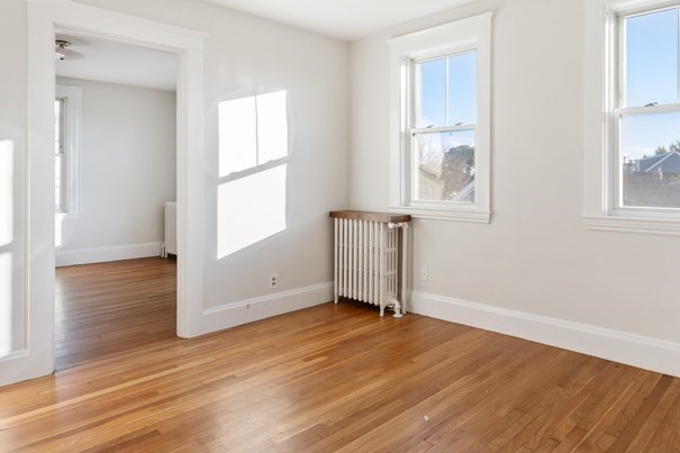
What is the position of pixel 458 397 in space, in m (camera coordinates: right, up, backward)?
(0.67, -0.95, -2.77)

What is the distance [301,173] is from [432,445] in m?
2.93

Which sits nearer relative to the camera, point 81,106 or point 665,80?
point 665,80

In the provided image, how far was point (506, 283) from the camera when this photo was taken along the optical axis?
12.2 ft

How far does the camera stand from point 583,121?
123 inches

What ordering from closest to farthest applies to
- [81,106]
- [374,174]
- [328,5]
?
[328,5], [374,174], [81,106]

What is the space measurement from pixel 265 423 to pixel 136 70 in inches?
220

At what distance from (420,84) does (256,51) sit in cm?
151

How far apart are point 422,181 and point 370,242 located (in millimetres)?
740

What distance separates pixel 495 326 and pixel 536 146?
4.74ft

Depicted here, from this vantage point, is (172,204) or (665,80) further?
(172,204)

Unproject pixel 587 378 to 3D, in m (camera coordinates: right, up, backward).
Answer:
(1.51, -0.92, -2.90)

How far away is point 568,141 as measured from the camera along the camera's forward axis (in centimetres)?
324

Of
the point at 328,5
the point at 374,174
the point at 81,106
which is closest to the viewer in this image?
the point at 328,5

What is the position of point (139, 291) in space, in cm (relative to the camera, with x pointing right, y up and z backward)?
(-214, -68, -570)

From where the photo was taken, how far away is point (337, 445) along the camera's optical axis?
2.35m

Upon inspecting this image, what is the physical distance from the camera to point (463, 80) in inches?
160

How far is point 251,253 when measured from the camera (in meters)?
4.40

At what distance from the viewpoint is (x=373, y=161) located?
15.7ft

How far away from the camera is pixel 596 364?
309 centimetres

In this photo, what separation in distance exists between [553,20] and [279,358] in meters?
3.06

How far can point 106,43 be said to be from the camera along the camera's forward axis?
5.34 metres
